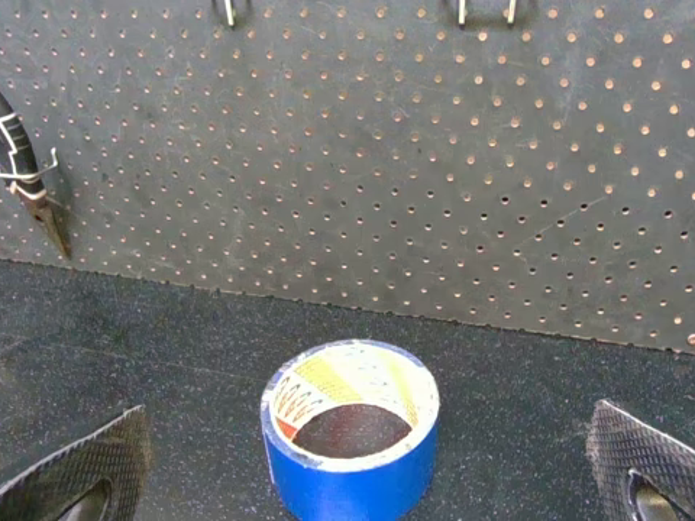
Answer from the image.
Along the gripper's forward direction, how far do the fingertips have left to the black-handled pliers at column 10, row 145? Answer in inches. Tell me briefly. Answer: 11.0 inches more.
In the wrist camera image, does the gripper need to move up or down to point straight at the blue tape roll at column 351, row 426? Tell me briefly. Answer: I'd say down.
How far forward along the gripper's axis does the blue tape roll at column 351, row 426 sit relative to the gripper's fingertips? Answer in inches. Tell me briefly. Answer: It's 5.3 inches.
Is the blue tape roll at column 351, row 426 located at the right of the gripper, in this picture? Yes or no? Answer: no
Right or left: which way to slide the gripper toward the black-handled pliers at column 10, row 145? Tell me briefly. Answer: Left.
